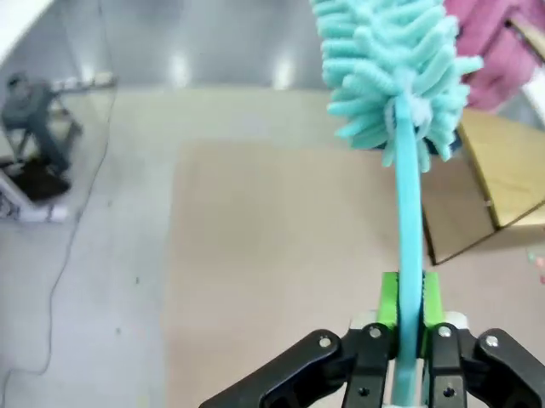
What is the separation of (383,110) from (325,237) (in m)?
0.33

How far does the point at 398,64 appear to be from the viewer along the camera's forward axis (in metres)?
0.14

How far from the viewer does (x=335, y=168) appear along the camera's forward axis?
53.6cm

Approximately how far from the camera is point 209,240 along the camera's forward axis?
405 mm

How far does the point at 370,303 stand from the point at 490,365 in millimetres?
370

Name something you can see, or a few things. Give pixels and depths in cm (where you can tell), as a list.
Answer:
- teal fluffy duster (392, 64): 13.9 cm
- shelf (504, 166)

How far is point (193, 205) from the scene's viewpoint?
42.4 centimetres

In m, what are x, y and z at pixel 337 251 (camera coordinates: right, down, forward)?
(0.090, 0.048, 0.460)

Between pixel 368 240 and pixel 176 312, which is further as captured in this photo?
pixel 368 240

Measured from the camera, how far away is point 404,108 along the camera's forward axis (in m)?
0.14

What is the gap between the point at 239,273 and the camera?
0.40 meters

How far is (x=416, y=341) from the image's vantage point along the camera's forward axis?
0.12 meters

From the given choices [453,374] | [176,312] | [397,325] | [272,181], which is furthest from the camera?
[272,181]

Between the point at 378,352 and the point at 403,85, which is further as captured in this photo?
the point at 403,85

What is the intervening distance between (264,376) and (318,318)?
1.069 feet

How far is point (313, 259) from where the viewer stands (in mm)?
441

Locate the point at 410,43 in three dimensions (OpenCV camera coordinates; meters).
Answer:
(0.073, -0.098, 0.141)

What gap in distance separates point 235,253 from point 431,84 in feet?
1.06
